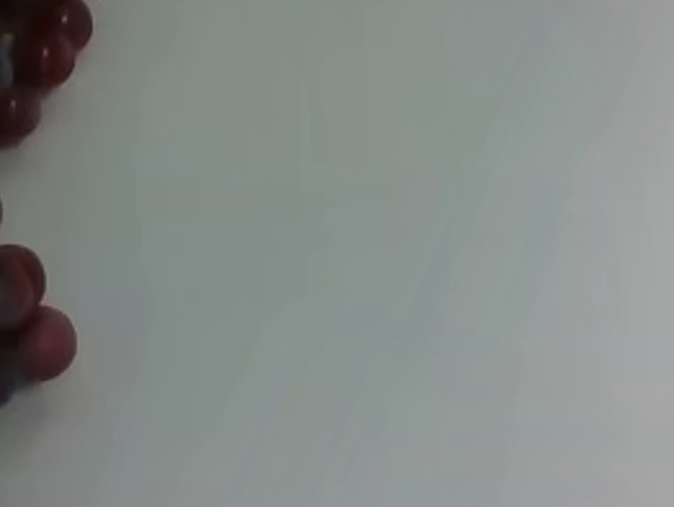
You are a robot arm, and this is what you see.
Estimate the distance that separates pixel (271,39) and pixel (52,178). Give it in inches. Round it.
3 inches
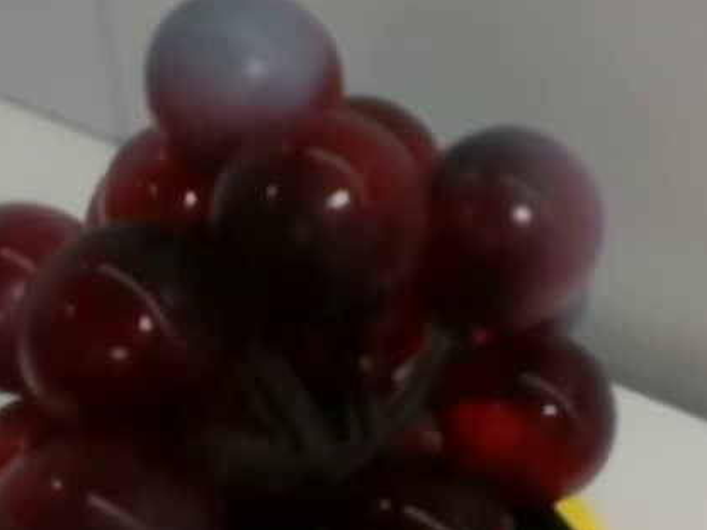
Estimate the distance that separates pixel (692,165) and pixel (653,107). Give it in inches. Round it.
1 inch
